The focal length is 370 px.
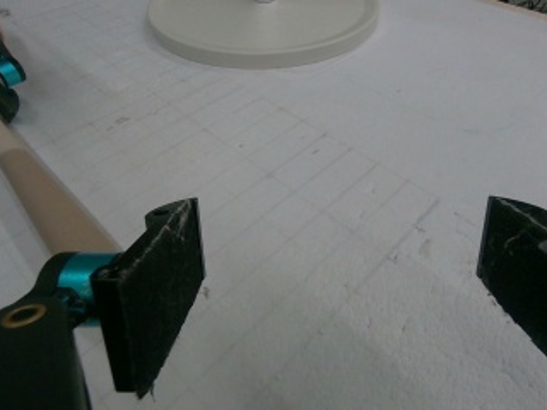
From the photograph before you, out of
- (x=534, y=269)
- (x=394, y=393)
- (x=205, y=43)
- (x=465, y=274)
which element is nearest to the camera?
(x=534, y=269)

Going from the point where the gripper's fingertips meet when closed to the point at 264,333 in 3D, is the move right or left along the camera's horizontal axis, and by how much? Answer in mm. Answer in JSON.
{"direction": "left", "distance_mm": 21}

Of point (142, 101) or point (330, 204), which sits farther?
point (142, 101)

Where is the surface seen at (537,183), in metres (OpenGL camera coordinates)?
(0.143, 0.012, -0.190)

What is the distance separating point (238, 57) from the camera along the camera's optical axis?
0.909 feet

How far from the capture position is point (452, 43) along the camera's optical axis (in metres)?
0.295

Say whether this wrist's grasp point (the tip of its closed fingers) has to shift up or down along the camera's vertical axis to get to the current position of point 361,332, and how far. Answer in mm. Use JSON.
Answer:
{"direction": "down", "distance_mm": 44}

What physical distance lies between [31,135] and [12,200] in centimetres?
5.6

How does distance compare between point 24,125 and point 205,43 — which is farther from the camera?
point 205,43

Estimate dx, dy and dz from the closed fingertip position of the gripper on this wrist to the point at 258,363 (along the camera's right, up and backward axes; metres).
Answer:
(-0.023, -0.053, -0.029)

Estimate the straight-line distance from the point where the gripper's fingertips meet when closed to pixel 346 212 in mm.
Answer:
76

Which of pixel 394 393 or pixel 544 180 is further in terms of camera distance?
pixel 544 180

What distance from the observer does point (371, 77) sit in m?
0.266

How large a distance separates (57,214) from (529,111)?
0.919 ft

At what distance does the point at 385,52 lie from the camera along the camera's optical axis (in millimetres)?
290

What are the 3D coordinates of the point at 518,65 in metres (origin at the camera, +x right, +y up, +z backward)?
(0.188, 0.107, -0.268)

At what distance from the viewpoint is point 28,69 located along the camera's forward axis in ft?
0.970

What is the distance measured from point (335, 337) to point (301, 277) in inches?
1.17

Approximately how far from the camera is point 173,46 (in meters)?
0.299

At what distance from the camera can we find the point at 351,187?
0.196 meters

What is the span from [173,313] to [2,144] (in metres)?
0.195

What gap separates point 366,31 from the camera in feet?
0.978

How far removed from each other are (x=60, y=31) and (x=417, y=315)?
1.209 ft

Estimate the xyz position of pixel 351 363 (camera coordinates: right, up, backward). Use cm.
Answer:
(2.9, -5.9, -13.7)

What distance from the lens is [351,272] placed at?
16.2cm

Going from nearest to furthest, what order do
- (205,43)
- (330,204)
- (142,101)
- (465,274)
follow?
(465,274)
(330,204)
(142,101)
(205,43)
